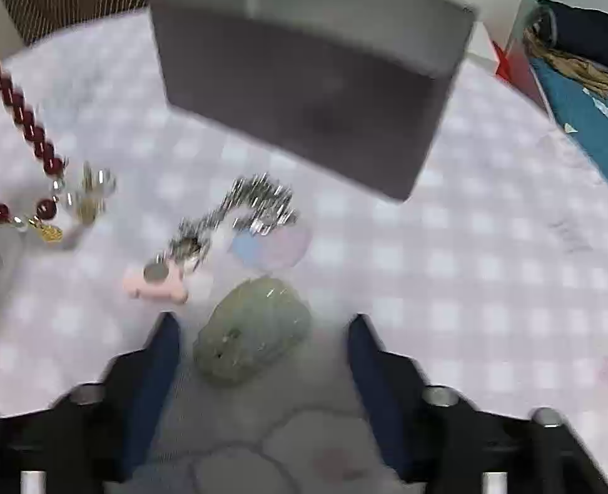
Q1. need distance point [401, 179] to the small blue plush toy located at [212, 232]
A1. This photo doesn't show any small blue plush toy.

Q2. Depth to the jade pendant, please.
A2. 13.1 cm

